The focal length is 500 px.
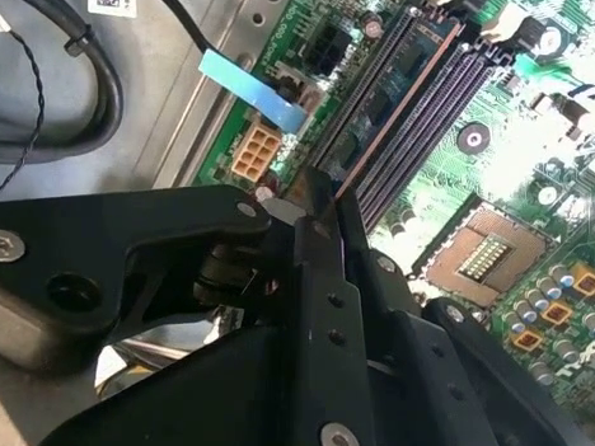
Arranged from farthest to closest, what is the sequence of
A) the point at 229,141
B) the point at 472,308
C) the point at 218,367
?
the point at 472,308, the point at 229,141, the point at 218,367

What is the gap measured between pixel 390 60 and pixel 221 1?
60 mm

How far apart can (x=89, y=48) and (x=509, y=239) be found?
0.556 feet

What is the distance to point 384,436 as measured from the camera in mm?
74

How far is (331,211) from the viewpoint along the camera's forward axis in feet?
0.444

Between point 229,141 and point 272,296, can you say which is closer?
point 272,296

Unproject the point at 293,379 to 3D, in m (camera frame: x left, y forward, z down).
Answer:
(0.001, 0.071, 0.022)

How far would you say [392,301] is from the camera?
0.347ft

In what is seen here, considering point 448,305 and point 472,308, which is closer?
point 448,305

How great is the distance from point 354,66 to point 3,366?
0.131m

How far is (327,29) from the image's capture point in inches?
5.91

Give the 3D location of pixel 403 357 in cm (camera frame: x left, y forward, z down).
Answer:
(-1.9, 8.8, 2.4)

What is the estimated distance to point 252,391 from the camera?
7.4 cm

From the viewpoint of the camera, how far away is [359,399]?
0.071 m

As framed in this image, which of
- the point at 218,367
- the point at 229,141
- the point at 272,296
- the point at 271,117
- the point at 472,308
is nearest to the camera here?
the point at 218,367

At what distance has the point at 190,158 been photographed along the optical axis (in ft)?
0.621

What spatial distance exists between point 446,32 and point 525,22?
0.073 feet

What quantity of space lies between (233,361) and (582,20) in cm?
15.7

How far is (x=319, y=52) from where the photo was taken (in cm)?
15.1

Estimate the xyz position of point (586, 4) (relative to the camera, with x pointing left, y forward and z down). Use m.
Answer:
(-0.092, 0.157, -0.070)

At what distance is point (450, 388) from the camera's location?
8.1 cm
